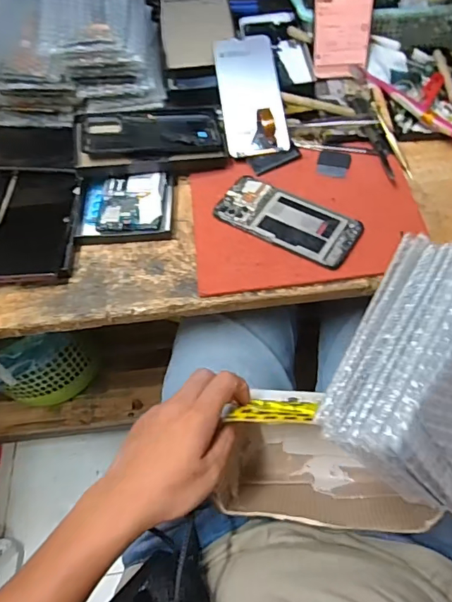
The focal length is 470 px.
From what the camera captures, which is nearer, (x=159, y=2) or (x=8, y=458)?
(x=159, y=2)

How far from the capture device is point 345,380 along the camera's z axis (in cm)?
32.1

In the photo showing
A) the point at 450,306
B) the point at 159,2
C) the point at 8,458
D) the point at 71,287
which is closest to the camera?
the point at 450,306

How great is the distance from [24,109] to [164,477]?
0.48 m

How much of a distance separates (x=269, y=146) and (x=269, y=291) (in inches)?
7.64

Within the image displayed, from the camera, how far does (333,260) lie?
0.48 m

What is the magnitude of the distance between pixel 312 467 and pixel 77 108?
511mm

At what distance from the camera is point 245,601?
0.34 m

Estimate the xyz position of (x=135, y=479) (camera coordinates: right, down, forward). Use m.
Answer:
(-0.066, 0.135, 0.355)

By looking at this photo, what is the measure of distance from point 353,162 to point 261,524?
0.42 metres

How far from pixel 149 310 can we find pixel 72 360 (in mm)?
500

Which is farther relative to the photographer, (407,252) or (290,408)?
(290,408)

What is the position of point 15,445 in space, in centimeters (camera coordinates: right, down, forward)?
(-49.4, 34.7, 115.8)

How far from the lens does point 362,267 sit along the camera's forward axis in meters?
0.48

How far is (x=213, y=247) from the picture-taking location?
1.681ft

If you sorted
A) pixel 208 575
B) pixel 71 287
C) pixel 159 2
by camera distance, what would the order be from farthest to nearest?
1. pixel 159 2
2. pixel 71 287
3. pixel 208 575

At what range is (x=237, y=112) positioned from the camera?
574 mm

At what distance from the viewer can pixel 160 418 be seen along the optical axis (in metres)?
0.38

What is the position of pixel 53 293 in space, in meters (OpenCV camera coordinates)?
(-0.174, -0.006, 0.504)

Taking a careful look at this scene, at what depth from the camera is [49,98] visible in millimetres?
600

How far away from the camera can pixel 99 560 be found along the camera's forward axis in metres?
0.33

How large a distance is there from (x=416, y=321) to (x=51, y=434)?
0.91m

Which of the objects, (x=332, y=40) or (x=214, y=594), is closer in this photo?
(x=214, y=594)
